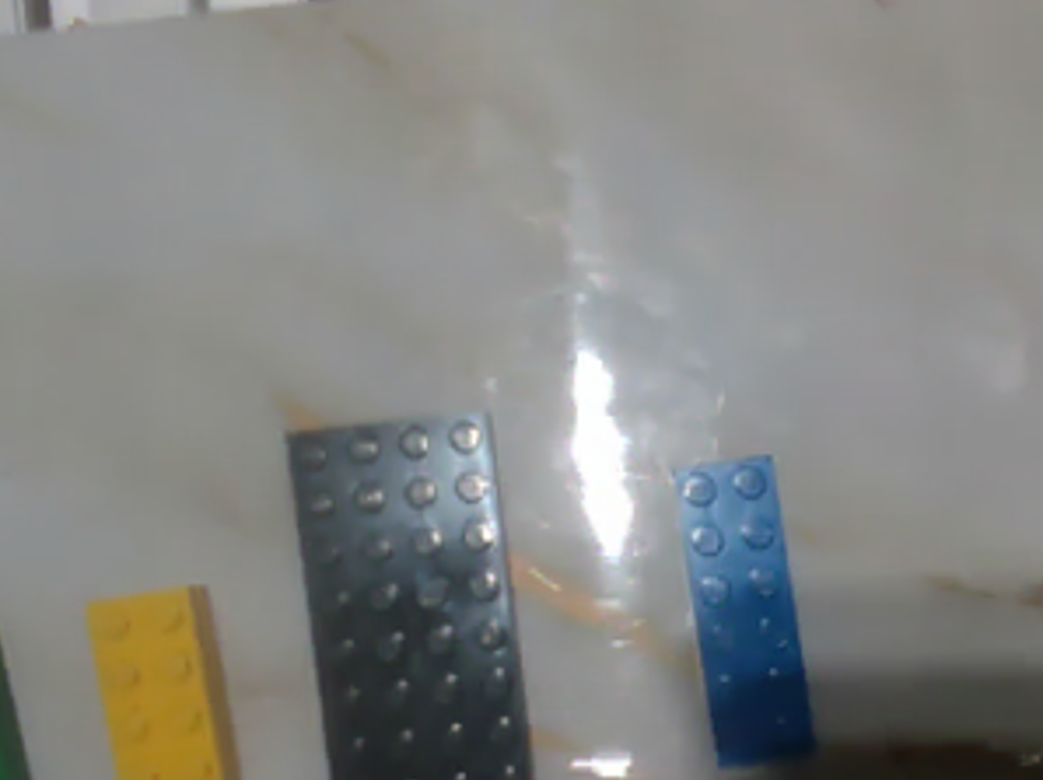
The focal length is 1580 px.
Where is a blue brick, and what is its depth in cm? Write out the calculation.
Position in the image: (733, 505)
Edges: (722, 462), (766, 760)
Size in pixels = sqrt((766 - 722)^2 + (760 - 462)^2) = 301 px
Physical size: about 4.8 cm
Distance from the camera = focal length * physical size / size in pixels = 1580 * 4.8 / 301 = 25.2 cm
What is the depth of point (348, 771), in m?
0.253
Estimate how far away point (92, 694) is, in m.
0.253
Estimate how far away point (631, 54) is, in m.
0.255
